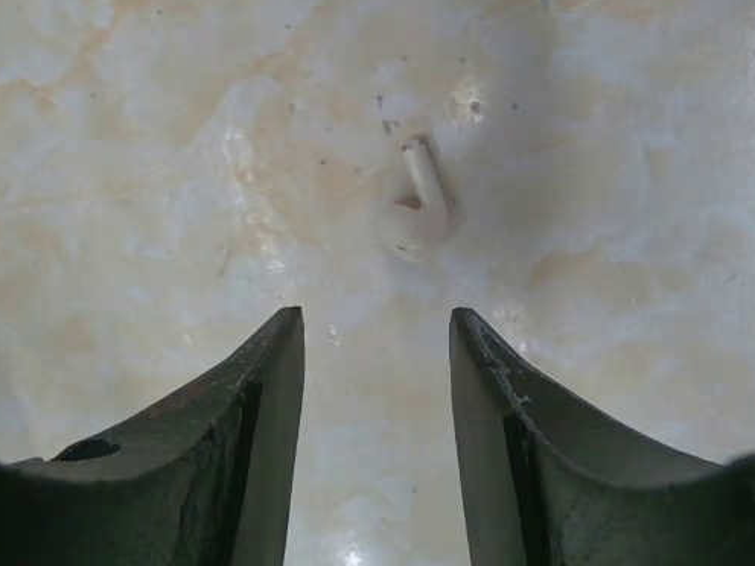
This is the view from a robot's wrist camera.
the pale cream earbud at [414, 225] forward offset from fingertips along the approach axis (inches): 1.6
